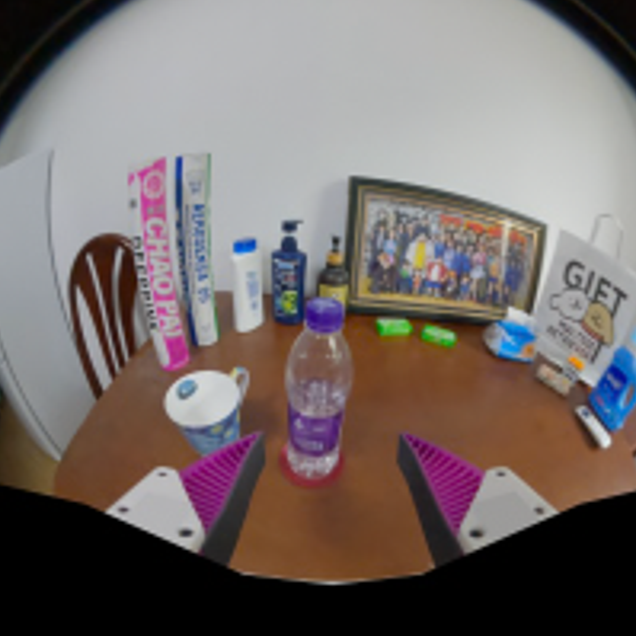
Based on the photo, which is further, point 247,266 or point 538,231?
point 538,231

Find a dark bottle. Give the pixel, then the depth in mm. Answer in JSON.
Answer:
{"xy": [289, 273], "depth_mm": 595}

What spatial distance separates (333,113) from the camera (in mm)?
569

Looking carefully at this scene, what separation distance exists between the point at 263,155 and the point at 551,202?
904 mm

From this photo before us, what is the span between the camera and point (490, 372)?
0.52 m

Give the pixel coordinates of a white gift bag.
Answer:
(589,314)

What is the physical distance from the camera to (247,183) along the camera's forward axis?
0.66 metres

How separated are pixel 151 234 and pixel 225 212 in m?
0.37

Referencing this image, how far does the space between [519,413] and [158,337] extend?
69.3cm

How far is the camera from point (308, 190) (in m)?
0.67

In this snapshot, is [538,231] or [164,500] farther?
[538,231]

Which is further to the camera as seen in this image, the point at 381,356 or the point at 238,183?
the point at 238,183

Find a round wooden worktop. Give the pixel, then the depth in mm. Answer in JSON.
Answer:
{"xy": [455, 385], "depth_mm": 489}

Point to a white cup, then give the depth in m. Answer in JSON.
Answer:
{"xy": [202, 407], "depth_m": 0.332}

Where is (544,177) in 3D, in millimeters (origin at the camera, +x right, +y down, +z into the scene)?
(716, -471, 569)

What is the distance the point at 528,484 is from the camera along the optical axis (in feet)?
0.89

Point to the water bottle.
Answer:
(318, 394)

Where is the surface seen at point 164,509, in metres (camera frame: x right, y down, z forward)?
(-0.053, 0.062, 0.065)

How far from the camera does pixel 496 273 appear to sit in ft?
2.20

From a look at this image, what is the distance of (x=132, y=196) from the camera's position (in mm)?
323

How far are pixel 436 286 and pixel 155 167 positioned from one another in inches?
27.00

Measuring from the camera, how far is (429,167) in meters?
0.62
